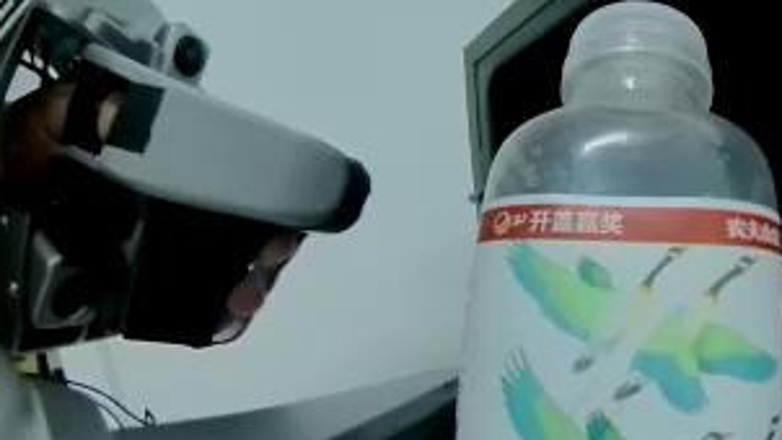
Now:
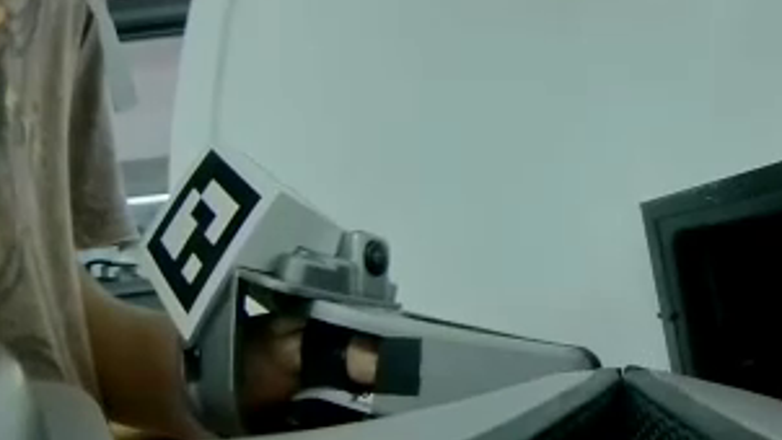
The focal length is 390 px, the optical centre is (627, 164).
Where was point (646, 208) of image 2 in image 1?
[469, 51]
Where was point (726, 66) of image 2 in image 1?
out of view
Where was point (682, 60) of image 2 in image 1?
out of view
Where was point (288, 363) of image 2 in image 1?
on the gripper
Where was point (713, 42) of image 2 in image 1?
out of view
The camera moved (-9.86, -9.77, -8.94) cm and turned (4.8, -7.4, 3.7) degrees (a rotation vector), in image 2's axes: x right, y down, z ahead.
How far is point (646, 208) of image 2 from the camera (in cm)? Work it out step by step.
In image 1: (469, 51)
Lens distortion: too large to triangulate
Estimated depth ≈ 37.1 cm
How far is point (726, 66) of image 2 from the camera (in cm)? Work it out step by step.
In image 1: out of view, so can't triangulate
Estimated depth ≈ 71.4 cm
